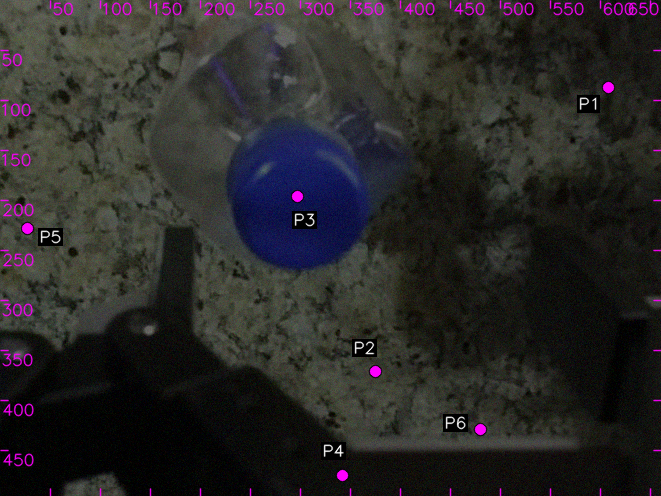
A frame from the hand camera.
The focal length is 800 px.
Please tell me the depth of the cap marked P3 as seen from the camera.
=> roughly 17.1 cm
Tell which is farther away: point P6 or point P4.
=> point P6
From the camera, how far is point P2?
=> roughly 40.2 cm
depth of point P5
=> roughly 34.7 cm
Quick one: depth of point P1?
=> roughly 36.4 cm
